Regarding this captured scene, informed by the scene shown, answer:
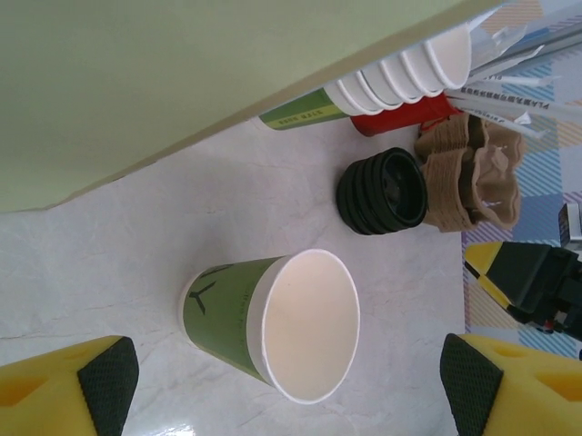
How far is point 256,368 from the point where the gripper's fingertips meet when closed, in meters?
0.109

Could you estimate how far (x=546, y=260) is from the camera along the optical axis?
305 millimetres

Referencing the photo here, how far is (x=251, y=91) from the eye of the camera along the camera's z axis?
0.200 feet

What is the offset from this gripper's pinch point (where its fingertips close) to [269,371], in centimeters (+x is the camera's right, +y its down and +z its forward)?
(-0.9, 4.2, 8.8)

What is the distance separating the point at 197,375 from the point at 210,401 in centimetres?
2.5

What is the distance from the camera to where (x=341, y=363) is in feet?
0.754

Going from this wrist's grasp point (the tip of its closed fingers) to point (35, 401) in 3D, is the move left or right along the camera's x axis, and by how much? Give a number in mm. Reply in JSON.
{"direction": "left", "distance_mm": 43}

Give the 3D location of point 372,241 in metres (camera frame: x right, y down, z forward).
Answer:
(0.113, 0.029, 0.467)

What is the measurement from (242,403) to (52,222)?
20.4 cm

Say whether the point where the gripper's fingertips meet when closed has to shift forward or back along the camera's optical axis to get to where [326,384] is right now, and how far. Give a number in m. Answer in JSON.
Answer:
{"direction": "forward", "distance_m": 0.122}

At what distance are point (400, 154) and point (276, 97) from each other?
0.359 metres

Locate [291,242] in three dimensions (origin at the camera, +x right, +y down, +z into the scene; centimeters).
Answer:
(0.6, 2.3, 35.7)

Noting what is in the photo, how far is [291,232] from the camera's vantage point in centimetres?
35.8

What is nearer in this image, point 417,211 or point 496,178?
point 417,211

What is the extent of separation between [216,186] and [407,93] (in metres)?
0.162

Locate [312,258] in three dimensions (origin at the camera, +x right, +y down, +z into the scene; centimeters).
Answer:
(1.6, 2.4, 22.2)

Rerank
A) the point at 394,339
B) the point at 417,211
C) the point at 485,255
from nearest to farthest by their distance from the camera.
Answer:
1. the point at 485,255
2. the point at 417,211
3. the point at 394,339

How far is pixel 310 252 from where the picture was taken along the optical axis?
8.32 inches

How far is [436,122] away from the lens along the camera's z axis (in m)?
0.561

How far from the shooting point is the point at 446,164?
0.490 metres

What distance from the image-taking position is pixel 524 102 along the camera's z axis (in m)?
0.316

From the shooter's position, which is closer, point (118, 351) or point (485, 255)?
point (118, 351)

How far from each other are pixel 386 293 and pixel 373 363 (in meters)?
0.093

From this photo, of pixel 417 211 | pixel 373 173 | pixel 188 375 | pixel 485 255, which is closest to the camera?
pixel 188 375

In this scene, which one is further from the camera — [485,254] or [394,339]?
[394,339]

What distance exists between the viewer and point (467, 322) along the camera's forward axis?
75.9 cm

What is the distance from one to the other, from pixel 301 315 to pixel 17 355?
0.578ft
